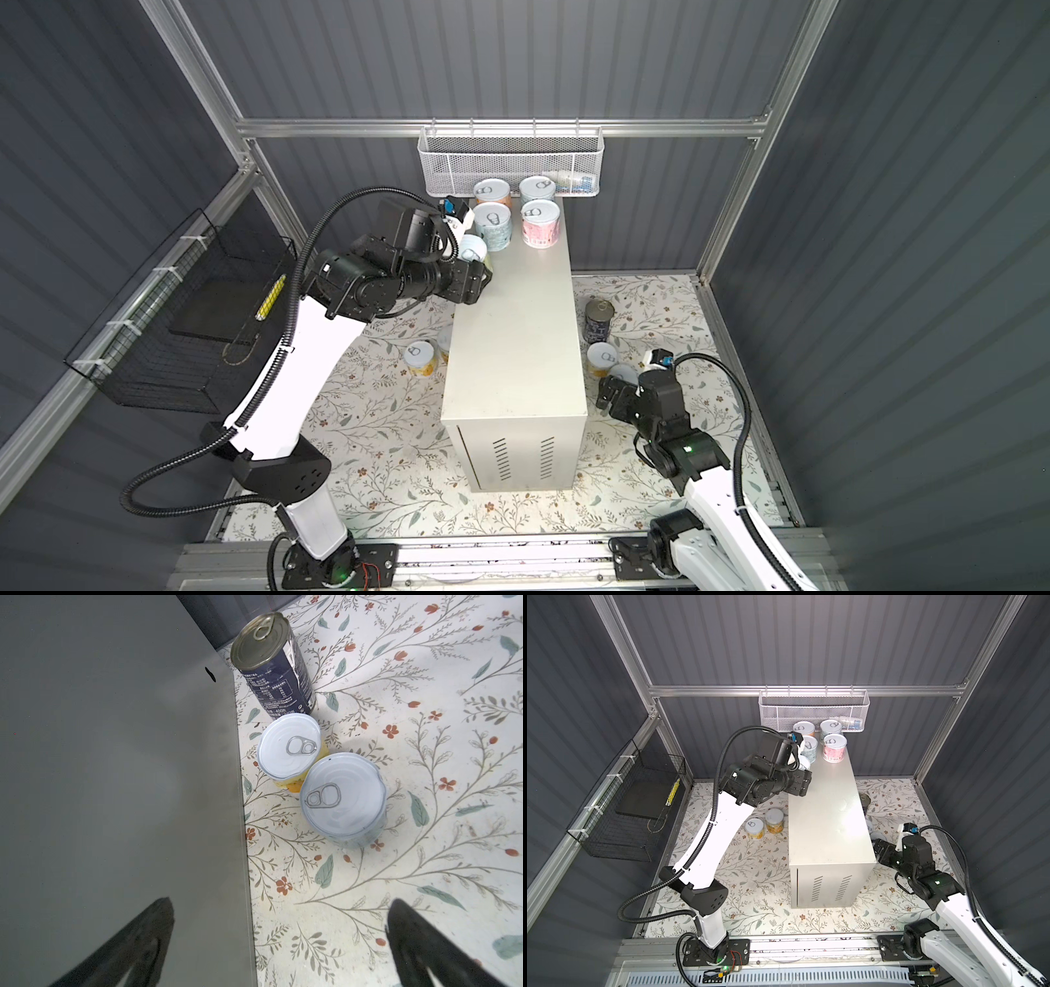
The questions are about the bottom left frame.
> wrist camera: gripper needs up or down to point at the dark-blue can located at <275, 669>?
That's a move up.
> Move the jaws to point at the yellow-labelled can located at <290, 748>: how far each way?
The offset is 1.4 centimeters right and 1.5 centimeters up.
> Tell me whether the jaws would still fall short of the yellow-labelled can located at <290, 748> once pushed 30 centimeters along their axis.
No.
